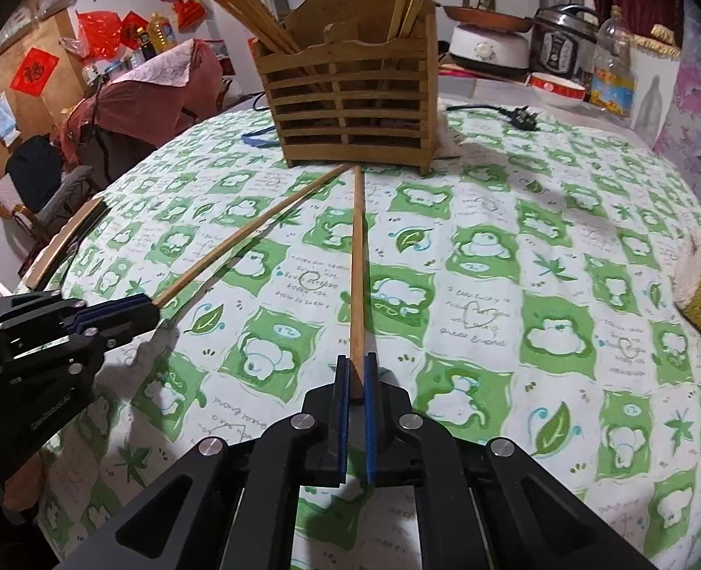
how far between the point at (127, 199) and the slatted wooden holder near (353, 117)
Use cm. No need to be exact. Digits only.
33
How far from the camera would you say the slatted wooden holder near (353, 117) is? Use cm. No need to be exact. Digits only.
22
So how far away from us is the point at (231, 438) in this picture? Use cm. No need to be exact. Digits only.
11
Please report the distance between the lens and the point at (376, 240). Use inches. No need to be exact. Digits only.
7
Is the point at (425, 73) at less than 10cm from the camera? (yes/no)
No
